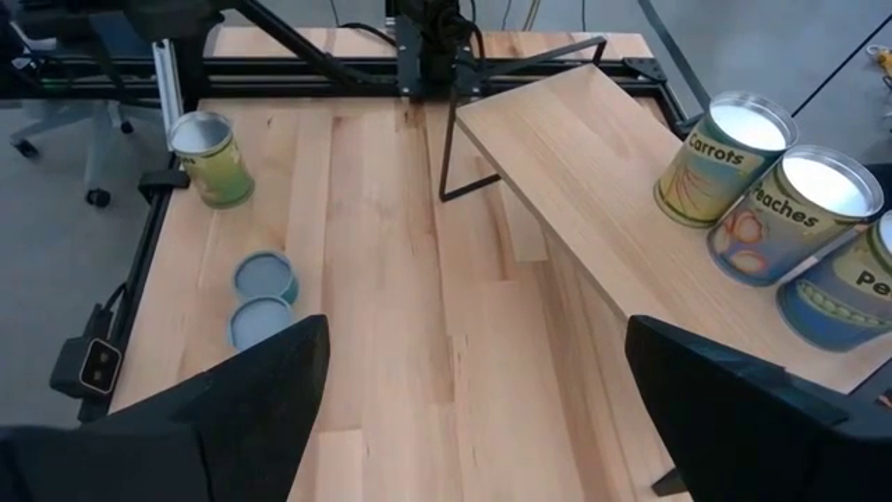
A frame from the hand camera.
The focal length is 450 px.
To grasp the small can at column 816, row 194, the gripper must open about 6.7 centimeters.
The distance from the camera to the small can at column 816, row 194 is 31.5 centimeters.
